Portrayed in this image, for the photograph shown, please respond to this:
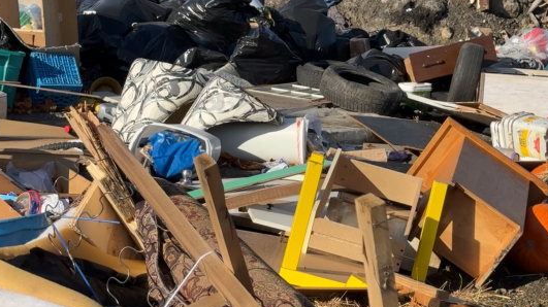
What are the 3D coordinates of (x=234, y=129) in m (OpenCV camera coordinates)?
(-0.29, -0.18, 5.61)

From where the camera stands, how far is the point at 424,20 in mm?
11854

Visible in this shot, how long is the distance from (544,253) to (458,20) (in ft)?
26.8

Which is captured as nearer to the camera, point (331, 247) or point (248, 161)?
point (331, 247)

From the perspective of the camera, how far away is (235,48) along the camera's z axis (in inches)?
329

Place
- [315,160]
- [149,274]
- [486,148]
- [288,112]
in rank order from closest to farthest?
[149,274], [315,160], [486,148], [288,112]

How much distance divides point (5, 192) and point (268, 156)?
1.94m

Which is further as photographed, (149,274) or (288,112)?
(288,112)

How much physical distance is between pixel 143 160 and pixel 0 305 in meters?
2.92

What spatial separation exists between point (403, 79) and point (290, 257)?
518cm

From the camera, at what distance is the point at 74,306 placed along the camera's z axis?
223 cm

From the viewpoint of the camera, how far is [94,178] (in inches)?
137

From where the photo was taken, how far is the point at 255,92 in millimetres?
7887

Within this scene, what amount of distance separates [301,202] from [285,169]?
1.16 m

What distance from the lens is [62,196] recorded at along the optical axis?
436 cm

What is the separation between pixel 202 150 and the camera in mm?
5133

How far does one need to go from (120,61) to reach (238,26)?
4.78ft

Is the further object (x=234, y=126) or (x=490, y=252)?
(x=234, y=126)

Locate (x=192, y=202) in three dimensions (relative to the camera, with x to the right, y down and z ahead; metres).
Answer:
(-0.33, 0.20, 3.04)

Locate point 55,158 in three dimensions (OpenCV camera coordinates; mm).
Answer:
(-1488, 31, 5128)

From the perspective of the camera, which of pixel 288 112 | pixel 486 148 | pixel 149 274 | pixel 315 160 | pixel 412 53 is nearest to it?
pixel 149 274

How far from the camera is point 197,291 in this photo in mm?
2459

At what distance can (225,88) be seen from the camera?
224 inches
